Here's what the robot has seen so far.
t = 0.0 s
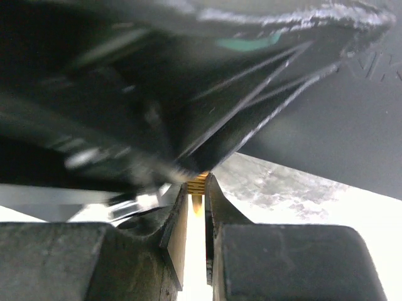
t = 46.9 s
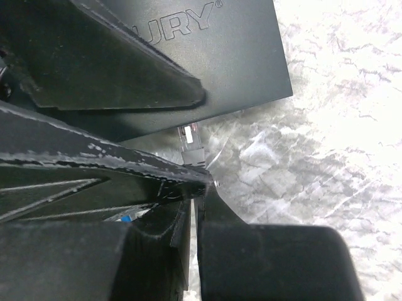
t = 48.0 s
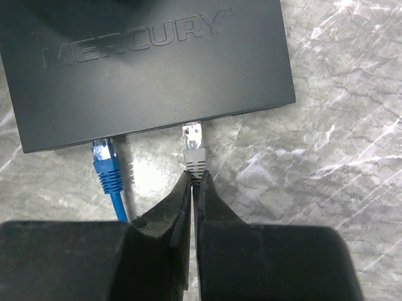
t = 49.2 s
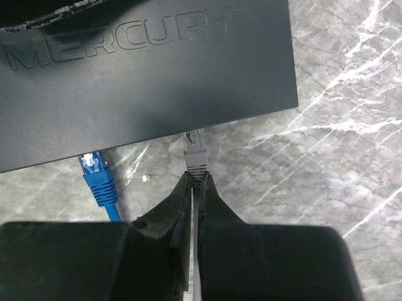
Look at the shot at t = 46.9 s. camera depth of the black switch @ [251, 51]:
0.125 meters
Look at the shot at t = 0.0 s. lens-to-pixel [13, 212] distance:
0.245 meters
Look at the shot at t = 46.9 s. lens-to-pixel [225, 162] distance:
0.161 meters
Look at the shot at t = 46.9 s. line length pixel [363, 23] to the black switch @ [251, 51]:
0.078 meters
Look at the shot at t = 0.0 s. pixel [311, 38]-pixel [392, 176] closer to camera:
pixel [311, 38]
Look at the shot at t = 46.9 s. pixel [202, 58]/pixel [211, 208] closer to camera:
pixel [211, 208]
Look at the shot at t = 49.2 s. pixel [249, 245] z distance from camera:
0.032 meters
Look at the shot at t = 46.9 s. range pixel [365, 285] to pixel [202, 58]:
0.190 meters
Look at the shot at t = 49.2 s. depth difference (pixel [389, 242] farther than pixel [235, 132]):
0.044 meters
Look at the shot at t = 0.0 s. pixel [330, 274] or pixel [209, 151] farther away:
pixel [209, 151]
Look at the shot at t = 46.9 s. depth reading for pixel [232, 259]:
0.031 meters
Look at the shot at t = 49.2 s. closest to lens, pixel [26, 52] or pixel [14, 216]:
pixel [26, 52]
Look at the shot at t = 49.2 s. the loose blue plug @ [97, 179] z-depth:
0.140 meters
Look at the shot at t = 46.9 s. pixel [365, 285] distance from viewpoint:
0.174 meters
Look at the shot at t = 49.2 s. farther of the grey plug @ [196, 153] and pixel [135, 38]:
the grey plug @ [196, 153]
